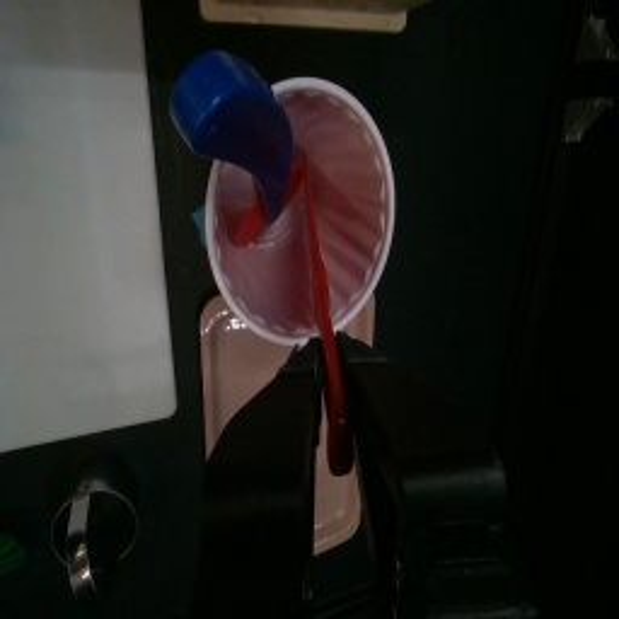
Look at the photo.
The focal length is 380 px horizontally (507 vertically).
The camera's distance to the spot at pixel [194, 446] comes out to thirteen inches.
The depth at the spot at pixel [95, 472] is twelve inches.
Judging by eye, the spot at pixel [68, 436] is twelve inches from the camera.
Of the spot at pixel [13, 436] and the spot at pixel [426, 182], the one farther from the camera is the spot at pixel [426, 182].
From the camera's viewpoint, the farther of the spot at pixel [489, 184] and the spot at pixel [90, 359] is the spot at pixel [489, 184].
